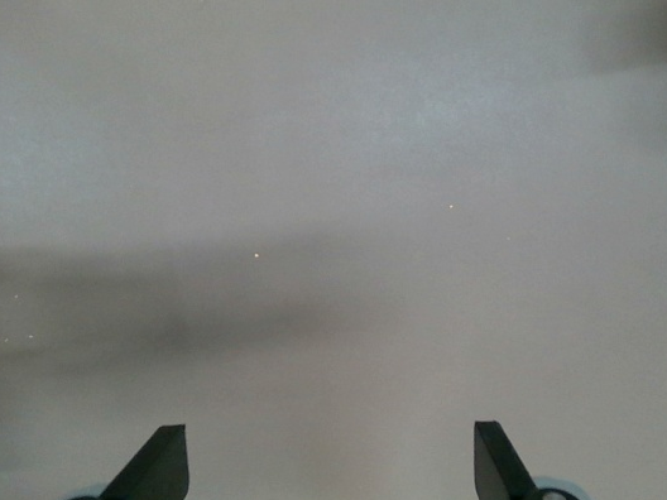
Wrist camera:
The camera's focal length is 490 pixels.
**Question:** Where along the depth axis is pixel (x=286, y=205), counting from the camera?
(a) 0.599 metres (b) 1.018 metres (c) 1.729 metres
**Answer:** (a) 0.599 metres

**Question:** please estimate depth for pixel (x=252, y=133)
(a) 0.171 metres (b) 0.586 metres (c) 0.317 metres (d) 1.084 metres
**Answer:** (b) 0.586 metres

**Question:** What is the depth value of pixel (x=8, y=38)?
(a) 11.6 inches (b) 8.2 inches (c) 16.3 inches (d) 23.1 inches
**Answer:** (d) 23.1 inches

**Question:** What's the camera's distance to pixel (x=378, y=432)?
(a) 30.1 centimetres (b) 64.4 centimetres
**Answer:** (b) 64.4 centimetres

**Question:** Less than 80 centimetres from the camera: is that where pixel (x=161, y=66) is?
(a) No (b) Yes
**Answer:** (b) Yes

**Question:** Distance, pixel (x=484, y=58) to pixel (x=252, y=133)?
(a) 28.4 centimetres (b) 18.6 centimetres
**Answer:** (a) 28.4 centimetres

